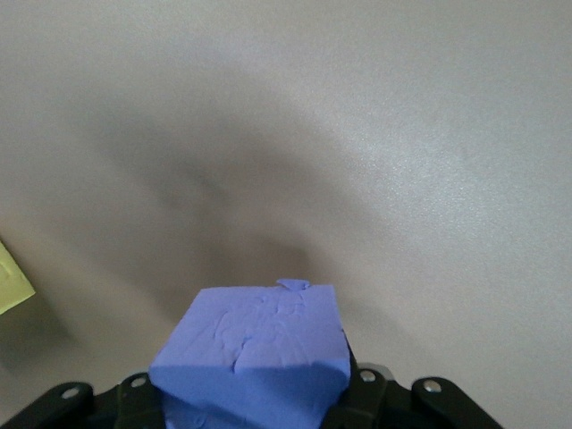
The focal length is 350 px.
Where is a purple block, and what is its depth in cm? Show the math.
Position in the image: (255, 357)
Edges: (158, 354), (349, 354)
Size in the image = 349 − 158 = 191 px
True size ≈ 5.9 cm
Distance = focal length × true size / size in the image = 350 × 5.9 / 191 = 10.8 cm
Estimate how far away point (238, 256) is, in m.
0.206
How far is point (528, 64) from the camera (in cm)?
17.0
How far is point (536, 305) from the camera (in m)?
0.190
